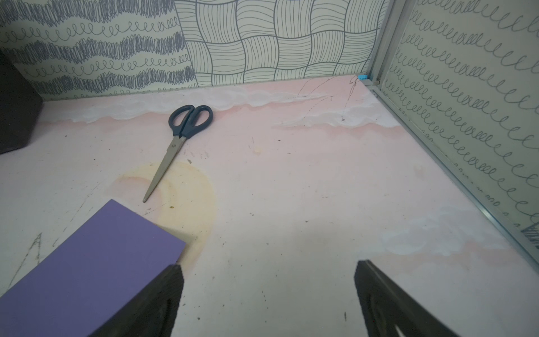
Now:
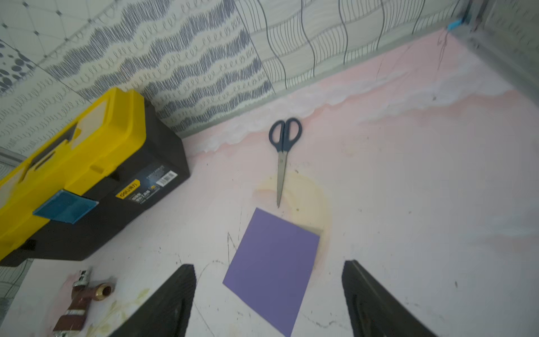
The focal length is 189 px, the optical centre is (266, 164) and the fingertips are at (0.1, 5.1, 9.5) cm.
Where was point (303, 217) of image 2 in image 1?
[175, 218]
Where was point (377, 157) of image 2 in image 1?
[284, 160]
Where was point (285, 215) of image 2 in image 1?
[150, 214]
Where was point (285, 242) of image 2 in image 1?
[133, 252]
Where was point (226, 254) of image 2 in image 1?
[14, 269]
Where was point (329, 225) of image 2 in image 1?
[208, 231]
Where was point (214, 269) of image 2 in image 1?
out of view
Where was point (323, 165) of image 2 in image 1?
[224, 159]
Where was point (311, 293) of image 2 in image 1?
out of view
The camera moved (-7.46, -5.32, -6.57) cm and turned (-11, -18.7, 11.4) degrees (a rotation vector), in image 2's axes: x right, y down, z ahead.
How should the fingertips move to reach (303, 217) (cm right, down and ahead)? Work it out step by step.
Match in image 1: (175, 218)
Lens distortion: small
Corrected for the turn = (175, 218) rotated by (11, 18.7, -11.4) degrees = (252, 186)
Shift in x = 252 - 303 = -51 px
Pixels from centre = 252 - 266 = -14 px
Depth = (focal length * move right - pixels from centre * move ahead) / shift = (189 * (-7.46) - (-14) * (-6.57)) / (-51) = (-1409.94 - 91.98) / (-51) = -1501.92 / (-51) = 29.4 cm
Right of the camera ~ 5.6 cm
Down from the camera ~ 7.7 cm
Offset = (right, down, depth) - fingertips = (5.6, 7.7, 29.4) - (0.1, 5.1, 9.5) = (5.5, 2.6, 19.9) cm
Would closing now pinch that exact spot? no
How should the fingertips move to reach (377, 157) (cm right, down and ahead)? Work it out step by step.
Match in image 1: (284, 160)
Lens distortion: small
Corrected for the turn = (284, 160) rotated by (11, 18.7, -11.4) degrees = (347, 110)
Shift in y = 110 - 157 = -47 px
Pixels from centre = 110 - 164 = -54 px
Depth = (focal length * move down - pixels from centre * move ahead) / shift = (189 * (-5.32) - (-54) * (-6.57)) / (-47) = (-1005.48 - 354.78) / (-47) = -1360.26 / (-47) = 28.9 cm
Right of the camera = (x - centre x) * depth / focal length = (377 - 266) * 28.9 / 189 = 17.0 cm
Down from the camera = (y - centre y) * depth / focal length = (157 - 164) * 28.9 / 189 = -1.1 cm
Offset = (right, down, depth) - fingertips = (17.0, -1.1, 28.9) - (0.1, 5.1, 9.5) = (16.9, -6.2, 19.4) cm
Would closing now pinch that exact spot? no
